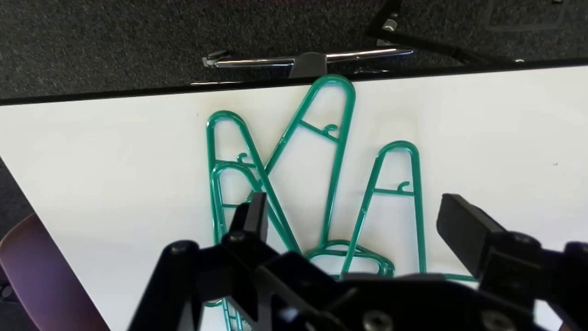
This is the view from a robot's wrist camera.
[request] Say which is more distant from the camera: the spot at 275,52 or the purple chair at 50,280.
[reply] The spot at 275,52
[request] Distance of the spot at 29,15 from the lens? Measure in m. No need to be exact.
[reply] 1.04 m
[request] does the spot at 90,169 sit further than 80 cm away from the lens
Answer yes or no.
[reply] No
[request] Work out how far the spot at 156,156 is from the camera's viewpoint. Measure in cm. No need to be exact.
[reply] 37 cm
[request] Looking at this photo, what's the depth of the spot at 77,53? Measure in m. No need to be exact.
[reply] 1.08 m
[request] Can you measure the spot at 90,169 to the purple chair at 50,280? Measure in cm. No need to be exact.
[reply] 26 cm
